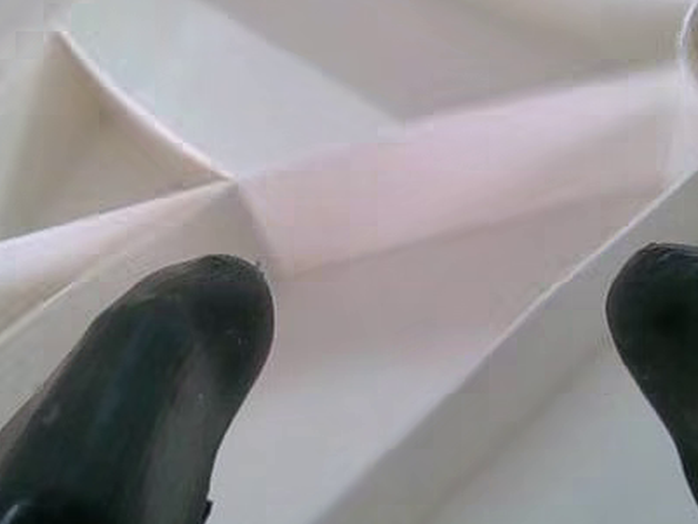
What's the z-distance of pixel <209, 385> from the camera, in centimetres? Around 8.0 cm.
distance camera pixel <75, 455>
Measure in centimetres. Approximately 5.8 cm.
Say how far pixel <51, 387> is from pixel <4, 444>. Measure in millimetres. Roughly 7 mm in a straight line.
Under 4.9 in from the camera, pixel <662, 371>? Yes.
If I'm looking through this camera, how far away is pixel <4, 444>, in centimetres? I'd say 6.2 cm.
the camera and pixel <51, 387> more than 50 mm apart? Yes.
